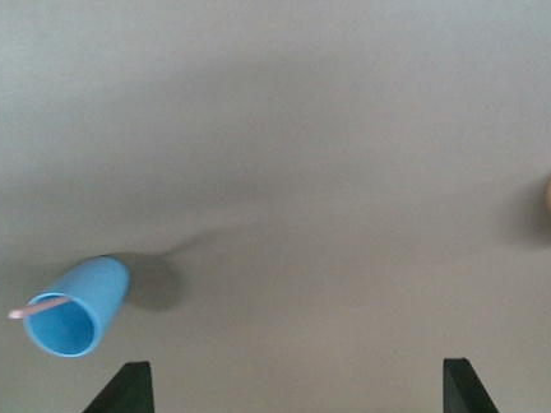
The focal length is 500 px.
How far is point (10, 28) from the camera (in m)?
0.505
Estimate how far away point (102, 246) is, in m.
0.589
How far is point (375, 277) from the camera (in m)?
0.589
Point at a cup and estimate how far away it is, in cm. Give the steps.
Location: (69, 329)
Endpoints: (47, 350), (102, 257)
Apparent size = sqrt((102 - 47)**2 + (350 - 257)**2) = 108 px
Real size ~ 11.3 cm
Distance = focal length * real size / apparent size = 500 * 11.3 / 108 = 52.3 cm
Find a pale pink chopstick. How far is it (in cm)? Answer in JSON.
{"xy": [50, 304], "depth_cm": 50.0}
